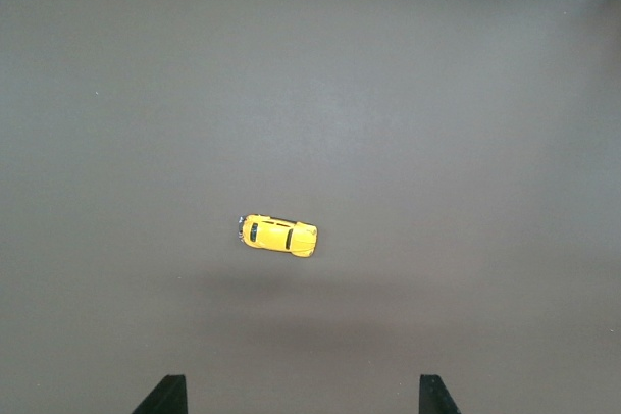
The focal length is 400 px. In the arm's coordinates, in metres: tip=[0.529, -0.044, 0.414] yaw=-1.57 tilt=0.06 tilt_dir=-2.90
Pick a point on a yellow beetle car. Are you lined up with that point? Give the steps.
Yellow beetle car: at (259, 231)
Going straight down, the gripper lands at: (318, 234)
Gap right in the image ≈ -0.081 m
Gap up in the image ≈ 0.010 m
Image right, in the arm's axes = (cos(yaw), sin(yaw)) = (cos(-1.57), sin(-1.57)) = (0.001, -1.000)
Image up, in the arm's axes = (-sin(yaw), cos(yaw)) = (1.000, 0.001)
Move = gap right × image right + gap up × image up = -0.081 × (0.001, -1.000) + 0.010 × (1.000, 0.001) = (0.010, 0.081) m
New position = tip + move = (0.529, -0.044) + (0.010, 0.081) = (0.539, 0.037) m
Length of the move = √(0.010² + 0.081²) = 0.082 m
Lined up (within 0.02 m)? 0.082 ≥ 0.02, so no
